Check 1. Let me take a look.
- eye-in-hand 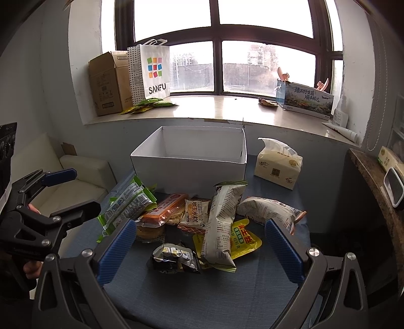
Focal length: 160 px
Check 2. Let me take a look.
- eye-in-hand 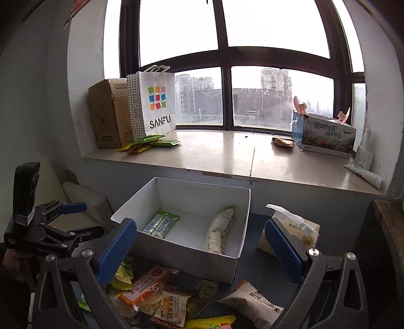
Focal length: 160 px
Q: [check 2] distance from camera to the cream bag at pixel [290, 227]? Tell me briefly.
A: Its depth is about 11.6 inches.
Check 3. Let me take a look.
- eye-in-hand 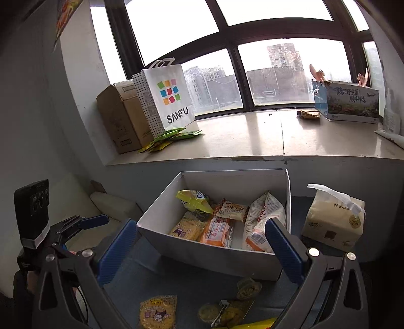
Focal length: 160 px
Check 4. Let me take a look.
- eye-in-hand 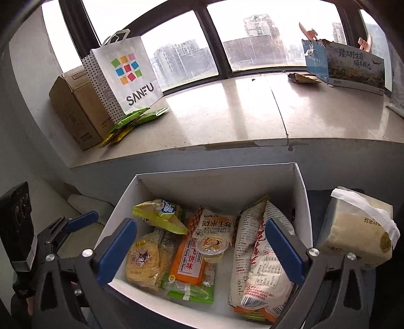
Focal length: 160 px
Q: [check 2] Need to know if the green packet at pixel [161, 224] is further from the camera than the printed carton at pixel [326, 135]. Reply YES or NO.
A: NO
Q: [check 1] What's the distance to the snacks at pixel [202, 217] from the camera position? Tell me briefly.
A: It's about 12.1 inches away.
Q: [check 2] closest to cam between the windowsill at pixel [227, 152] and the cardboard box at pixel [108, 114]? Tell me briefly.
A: The windowsill, I think.
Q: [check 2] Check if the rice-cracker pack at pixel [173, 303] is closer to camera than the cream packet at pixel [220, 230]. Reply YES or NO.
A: YES
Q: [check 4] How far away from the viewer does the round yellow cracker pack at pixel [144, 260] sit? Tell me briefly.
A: I'd estimate 8.7 inches.
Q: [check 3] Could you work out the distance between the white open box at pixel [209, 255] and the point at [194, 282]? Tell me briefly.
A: Just about 4.1 inches.
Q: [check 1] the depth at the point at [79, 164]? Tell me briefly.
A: It's about 33.4 inches away.
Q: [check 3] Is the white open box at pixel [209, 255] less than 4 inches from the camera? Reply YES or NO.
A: NO
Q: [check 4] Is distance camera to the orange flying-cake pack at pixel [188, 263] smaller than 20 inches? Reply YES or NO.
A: YES
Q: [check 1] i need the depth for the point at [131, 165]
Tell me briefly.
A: The camera is 32.2 inches from the point at [131, 165].
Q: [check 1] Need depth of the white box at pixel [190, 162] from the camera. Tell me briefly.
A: The depth is 14.2 inches.
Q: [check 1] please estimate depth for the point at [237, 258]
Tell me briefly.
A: Around 10.8 inches.
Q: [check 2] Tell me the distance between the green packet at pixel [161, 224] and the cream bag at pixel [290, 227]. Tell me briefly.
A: Approximately 13.8 inches.
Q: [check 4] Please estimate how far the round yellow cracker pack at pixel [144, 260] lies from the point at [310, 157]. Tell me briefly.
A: Around 12.9 inches, point to point.
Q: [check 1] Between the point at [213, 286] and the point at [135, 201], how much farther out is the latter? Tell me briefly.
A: My estimate is 3.3 inches.
